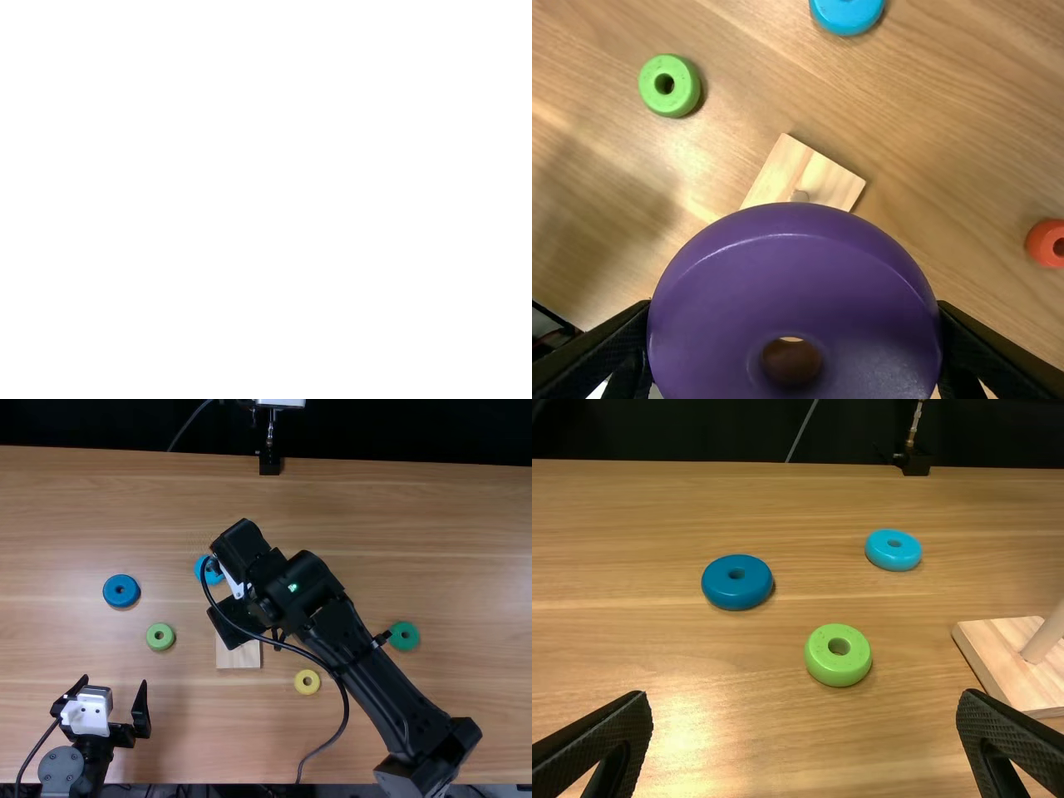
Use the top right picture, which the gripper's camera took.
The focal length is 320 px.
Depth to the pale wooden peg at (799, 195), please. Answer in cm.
27.4 centimeters
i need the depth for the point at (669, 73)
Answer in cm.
27.1 centimeters
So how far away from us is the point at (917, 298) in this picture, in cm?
7.3 centimeters
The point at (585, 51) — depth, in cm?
29.2 centimeters
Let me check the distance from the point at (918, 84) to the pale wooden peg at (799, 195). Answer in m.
0.142 meters
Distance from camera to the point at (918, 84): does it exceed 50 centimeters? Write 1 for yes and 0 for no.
0
